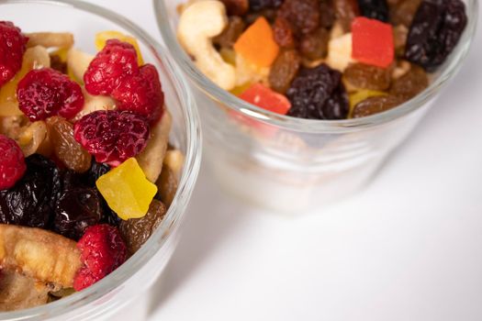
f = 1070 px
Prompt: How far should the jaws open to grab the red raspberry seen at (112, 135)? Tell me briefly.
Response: It measures about 0.014 meters.

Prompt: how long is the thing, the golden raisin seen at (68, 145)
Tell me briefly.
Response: Approximately 0.016 meters.

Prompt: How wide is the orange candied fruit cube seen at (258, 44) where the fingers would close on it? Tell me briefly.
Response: Approximately 0.012 meters.

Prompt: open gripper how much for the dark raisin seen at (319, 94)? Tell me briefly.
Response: 0.016 meters or so.

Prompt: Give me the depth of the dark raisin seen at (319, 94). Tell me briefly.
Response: The dark raisin seen at (319, 94) sits about 0.312 meters away.

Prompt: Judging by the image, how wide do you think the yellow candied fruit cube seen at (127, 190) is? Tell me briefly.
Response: Something like 0.012 meters.

